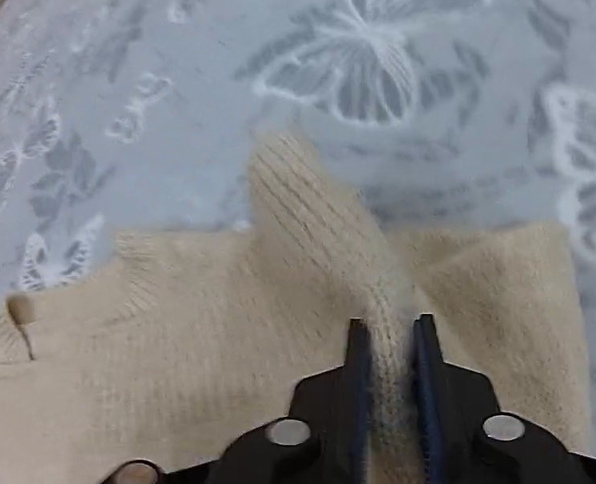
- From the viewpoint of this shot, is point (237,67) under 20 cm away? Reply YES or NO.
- NO
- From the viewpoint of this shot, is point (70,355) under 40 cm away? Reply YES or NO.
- YES
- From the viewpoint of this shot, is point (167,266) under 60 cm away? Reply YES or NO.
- YES
